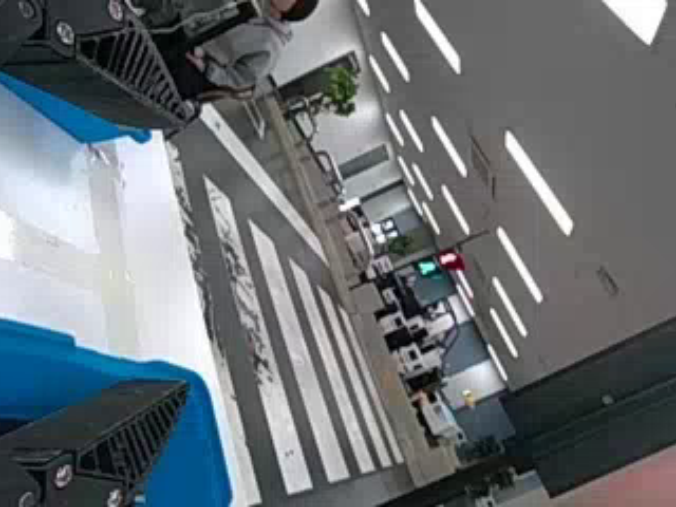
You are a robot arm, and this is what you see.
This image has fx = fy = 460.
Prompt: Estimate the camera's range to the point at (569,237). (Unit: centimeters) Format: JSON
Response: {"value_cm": 459.5}

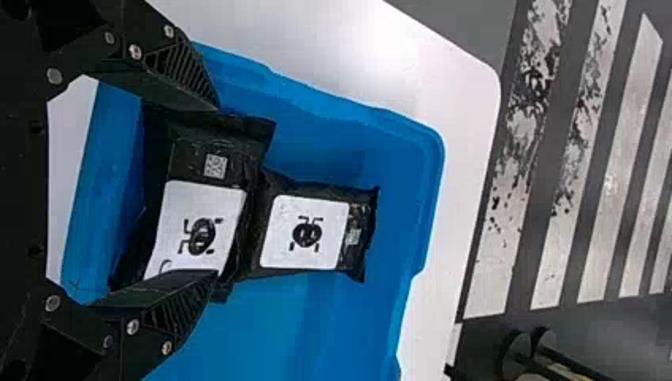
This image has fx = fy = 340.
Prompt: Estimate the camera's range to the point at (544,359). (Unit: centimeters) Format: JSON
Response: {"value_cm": 238.2}

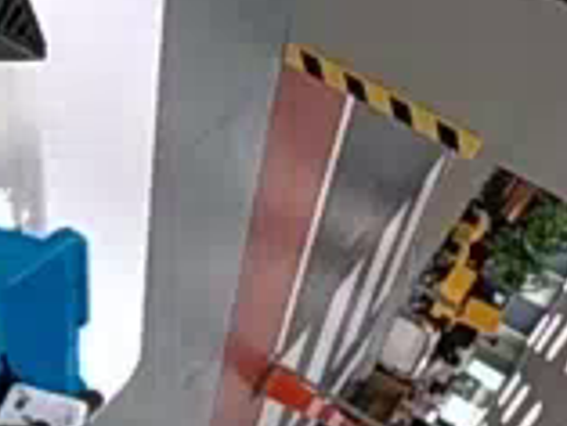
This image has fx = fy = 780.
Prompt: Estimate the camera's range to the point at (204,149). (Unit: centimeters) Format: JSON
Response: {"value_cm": 278.1}

